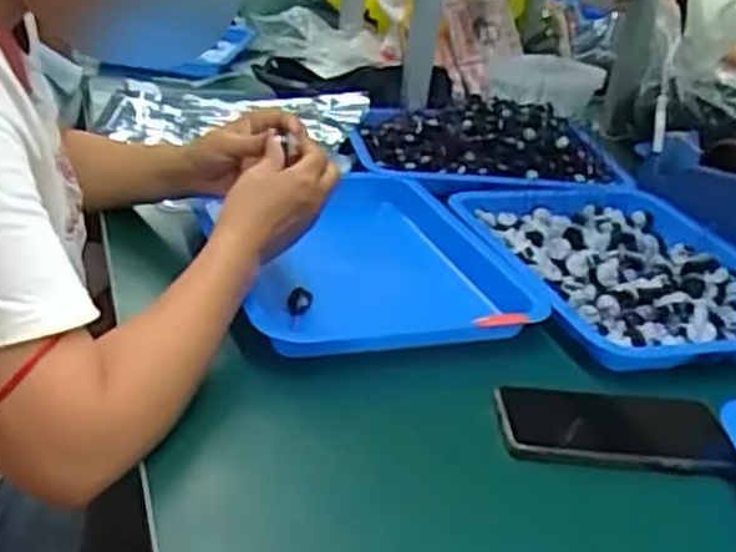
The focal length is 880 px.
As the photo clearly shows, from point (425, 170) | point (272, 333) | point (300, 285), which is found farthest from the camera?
point (425, 170)

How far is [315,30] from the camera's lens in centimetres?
136.6

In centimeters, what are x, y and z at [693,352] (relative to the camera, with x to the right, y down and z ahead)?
(26.6, 6.3, 74.3)

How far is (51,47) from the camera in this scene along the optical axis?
3.562 ft

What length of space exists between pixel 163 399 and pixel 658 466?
0.344 metres

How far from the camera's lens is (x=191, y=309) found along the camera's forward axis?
632mm

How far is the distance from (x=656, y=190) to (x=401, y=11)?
513 mm

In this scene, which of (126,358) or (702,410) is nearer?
(126,358)

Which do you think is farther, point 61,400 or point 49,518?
point 49,518

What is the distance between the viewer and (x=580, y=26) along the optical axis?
5.573 feet

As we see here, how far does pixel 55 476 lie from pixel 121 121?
74.3 cm

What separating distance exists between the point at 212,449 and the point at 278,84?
0.732 m

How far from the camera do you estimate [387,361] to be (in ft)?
2.333

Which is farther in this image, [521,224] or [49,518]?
[521,224]

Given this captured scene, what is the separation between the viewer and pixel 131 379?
1.738 feet

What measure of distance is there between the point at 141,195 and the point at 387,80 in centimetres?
53.4

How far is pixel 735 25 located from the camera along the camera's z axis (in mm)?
1178

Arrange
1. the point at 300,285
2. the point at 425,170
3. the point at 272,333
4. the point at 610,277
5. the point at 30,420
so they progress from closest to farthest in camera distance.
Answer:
the point at 30,420 → the point at 272,333 → the point at 300,285 → the point at 610,277 → the point at 425,170

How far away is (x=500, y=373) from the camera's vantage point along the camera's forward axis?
705 millimetres

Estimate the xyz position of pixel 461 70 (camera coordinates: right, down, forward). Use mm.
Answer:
(135, -300, 1309)

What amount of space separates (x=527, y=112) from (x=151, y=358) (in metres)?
0.665

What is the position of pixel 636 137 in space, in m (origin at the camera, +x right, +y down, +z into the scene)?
(0.370, -0.190, 1.253)

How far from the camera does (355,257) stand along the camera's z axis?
839mm
